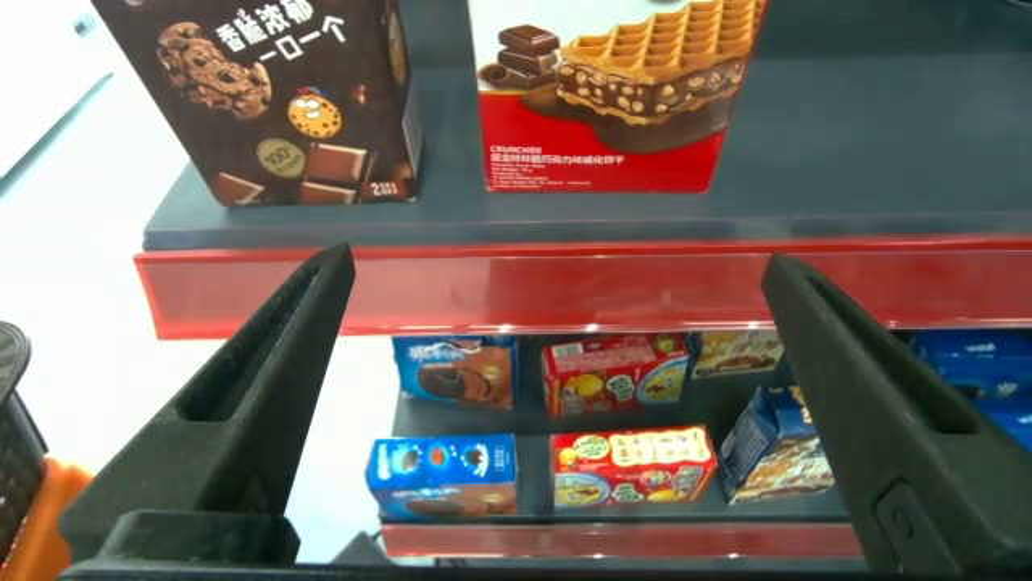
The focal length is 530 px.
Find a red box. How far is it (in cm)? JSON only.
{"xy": [618, 372], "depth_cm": 52.0}
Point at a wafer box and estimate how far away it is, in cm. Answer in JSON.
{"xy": [610, 75], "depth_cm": 17.7}
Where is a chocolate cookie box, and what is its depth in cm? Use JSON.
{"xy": [278, 79], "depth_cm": 17.5}
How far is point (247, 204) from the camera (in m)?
0.22
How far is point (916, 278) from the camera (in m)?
0.21
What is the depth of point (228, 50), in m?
0.17
